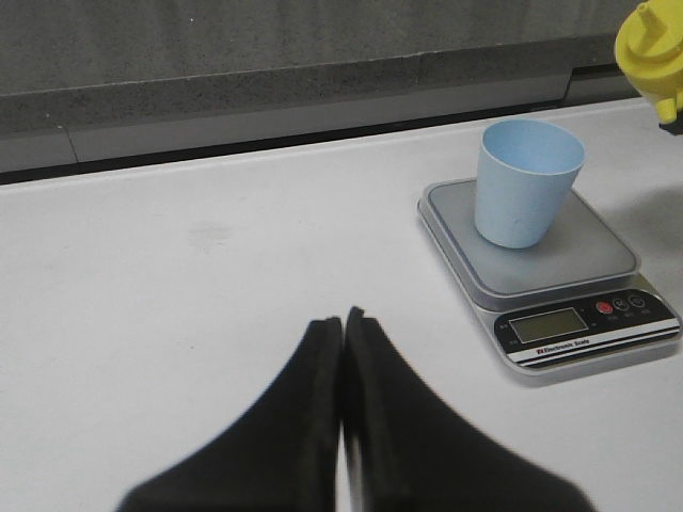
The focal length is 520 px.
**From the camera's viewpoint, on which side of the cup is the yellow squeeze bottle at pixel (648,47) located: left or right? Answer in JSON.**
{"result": "right"}

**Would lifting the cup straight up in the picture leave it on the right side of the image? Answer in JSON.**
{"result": "yes"}

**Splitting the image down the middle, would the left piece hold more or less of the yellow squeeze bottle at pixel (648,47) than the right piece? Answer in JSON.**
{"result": "less"}

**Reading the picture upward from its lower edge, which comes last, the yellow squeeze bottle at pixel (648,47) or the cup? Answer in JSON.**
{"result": "the yellow squeeze bottle"}

